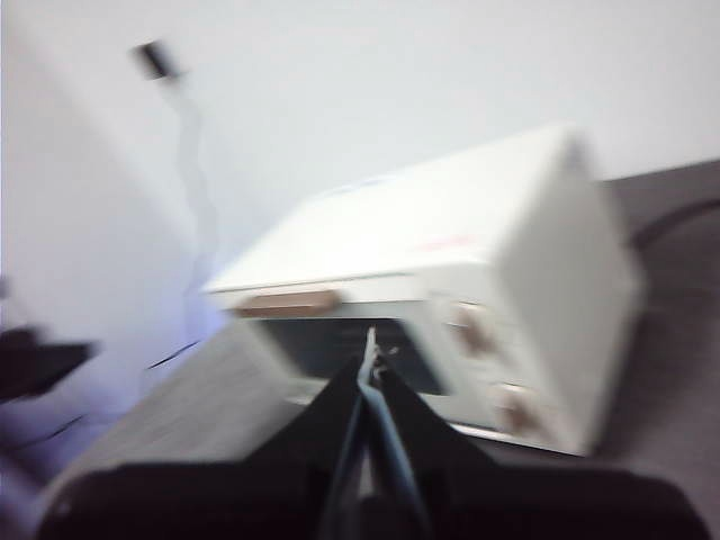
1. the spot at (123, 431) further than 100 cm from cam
No
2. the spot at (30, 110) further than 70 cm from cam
Yes
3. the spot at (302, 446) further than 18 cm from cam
No
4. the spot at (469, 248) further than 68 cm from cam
No
